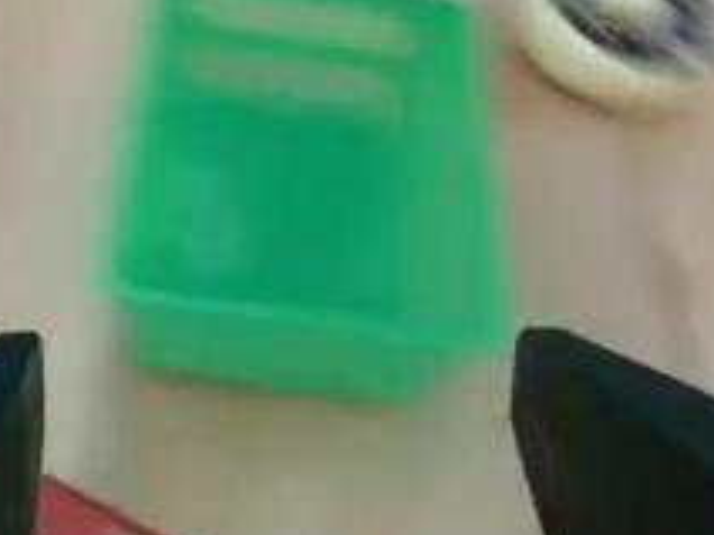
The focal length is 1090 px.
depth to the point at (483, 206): 13.7 inches
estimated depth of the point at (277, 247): 14.9 inches
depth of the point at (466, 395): 14.2 inches
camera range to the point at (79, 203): 14.6 inches
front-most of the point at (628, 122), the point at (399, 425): The point at (399, 425)
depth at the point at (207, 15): 16.0 inches
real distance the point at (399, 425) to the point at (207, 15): 6.7 inches
